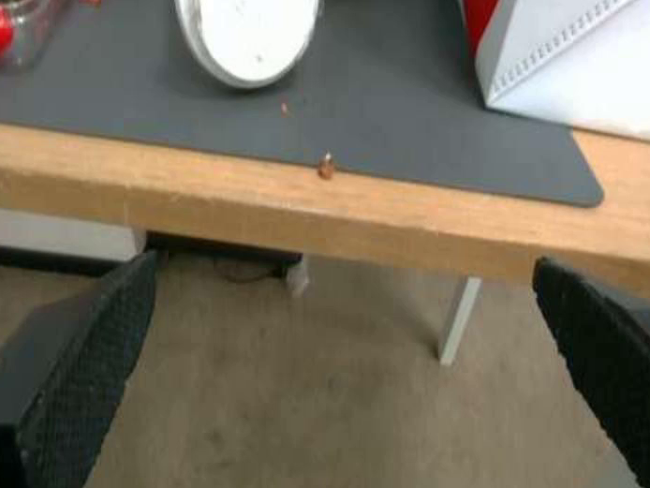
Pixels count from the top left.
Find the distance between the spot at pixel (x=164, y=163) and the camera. About 0.241 m.
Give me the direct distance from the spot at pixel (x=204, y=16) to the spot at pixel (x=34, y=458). About 0.224 m.
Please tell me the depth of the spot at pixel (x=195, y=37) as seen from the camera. About 0.265 m.
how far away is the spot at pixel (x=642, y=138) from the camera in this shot About 0.313 m.
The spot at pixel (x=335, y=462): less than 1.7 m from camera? Yes.
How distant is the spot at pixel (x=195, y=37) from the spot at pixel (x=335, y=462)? About 0.848 m.
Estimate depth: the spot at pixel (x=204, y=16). About 0.254 m.
